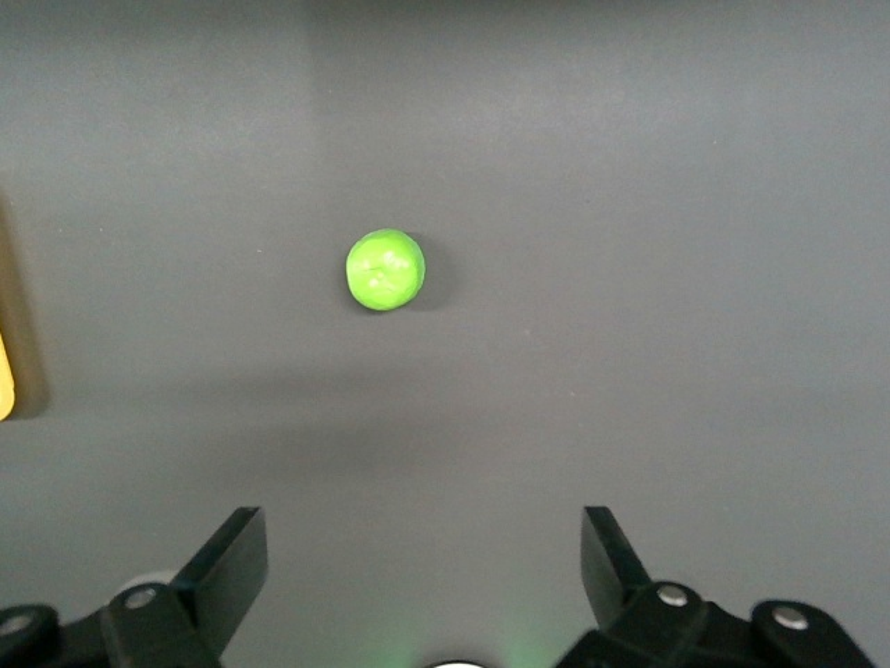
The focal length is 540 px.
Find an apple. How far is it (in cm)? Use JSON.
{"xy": [387, 270], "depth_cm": 49.0}
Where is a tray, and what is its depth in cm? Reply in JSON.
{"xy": [4, 379], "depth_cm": 57.0}
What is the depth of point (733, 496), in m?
0.614
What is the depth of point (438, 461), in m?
0.608
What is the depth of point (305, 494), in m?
0.619
